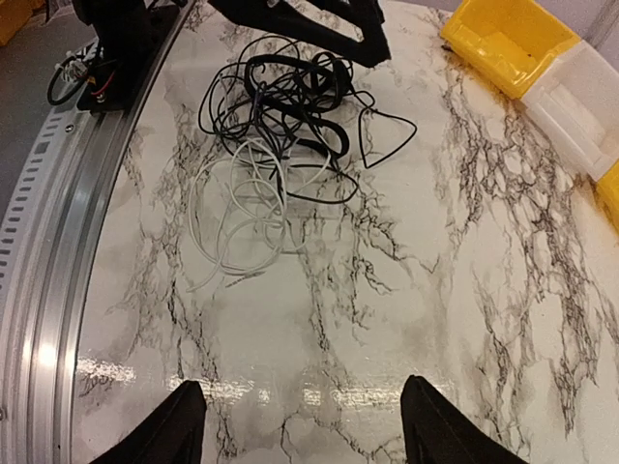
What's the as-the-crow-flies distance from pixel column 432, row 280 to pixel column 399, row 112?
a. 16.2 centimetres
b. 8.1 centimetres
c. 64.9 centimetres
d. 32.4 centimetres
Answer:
a
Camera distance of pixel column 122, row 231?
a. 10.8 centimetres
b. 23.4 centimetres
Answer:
b
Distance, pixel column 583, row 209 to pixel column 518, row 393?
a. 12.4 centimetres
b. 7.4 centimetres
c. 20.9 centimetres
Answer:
c
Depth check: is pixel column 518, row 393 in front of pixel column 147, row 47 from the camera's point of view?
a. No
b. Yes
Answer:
b
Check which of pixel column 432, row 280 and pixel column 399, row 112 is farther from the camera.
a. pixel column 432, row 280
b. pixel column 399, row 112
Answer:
b
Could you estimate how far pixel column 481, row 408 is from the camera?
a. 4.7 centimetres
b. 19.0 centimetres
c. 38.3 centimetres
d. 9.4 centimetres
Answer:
b
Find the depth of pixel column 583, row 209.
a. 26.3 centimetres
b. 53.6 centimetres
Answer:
a
